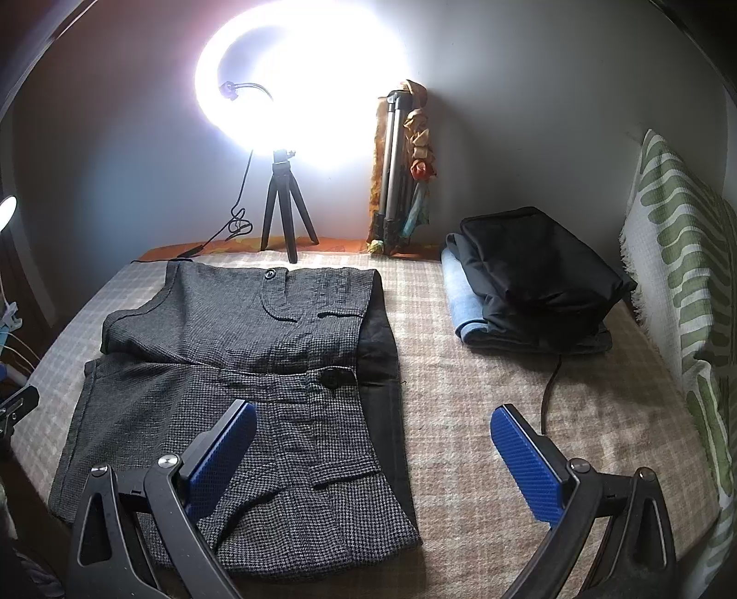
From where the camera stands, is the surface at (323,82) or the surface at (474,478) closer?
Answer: the surface at (474,478)
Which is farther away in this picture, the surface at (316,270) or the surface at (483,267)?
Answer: the surface at (316,270)
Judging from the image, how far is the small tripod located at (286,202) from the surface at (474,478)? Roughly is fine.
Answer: 48 cm
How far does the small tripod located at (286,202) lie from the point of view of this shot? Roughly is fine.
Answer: 45 cm
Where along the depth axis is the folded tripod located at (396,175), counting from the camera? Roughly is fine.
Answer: 42 cm
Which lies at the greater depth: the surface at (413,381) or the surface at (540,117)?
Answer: the surface at (540,117)
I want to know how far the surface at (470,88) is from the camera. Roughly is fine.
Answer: 36 cm
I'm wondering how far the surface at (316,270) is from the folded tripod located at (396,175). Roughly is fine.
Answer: 21 cm
